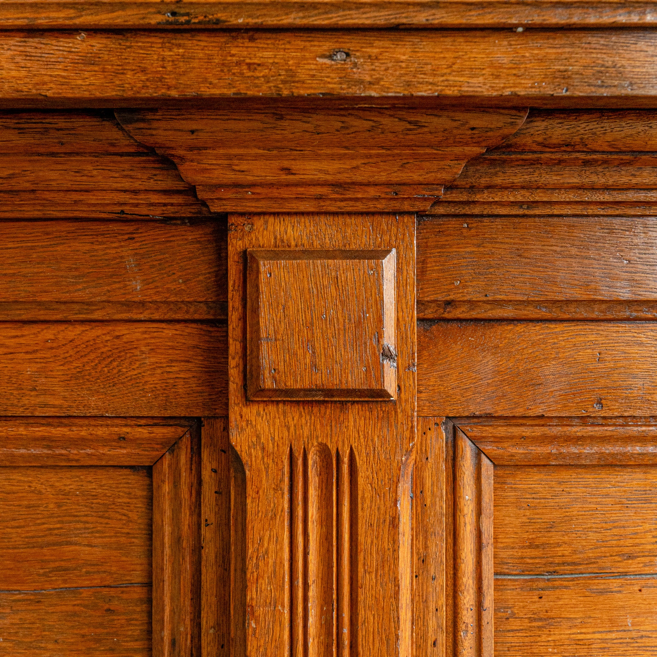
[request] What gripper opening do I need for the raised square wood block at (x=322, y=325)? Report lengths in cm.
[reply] About 6.4 cm.
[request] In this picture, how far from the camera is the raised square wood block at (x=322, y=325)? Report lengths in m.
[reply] About 0.310 m.
